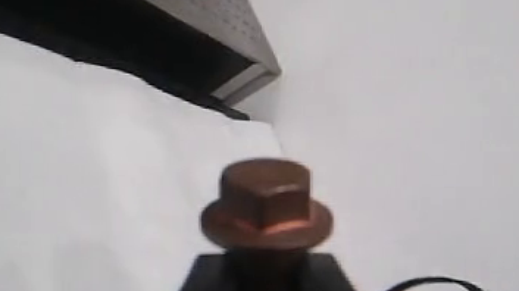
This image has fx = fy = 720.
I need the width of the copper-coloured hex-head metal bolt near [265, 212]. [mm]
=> roughly 17 mm
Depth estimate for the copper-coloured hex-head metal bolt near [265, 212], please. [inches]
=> roughly 3.9 in
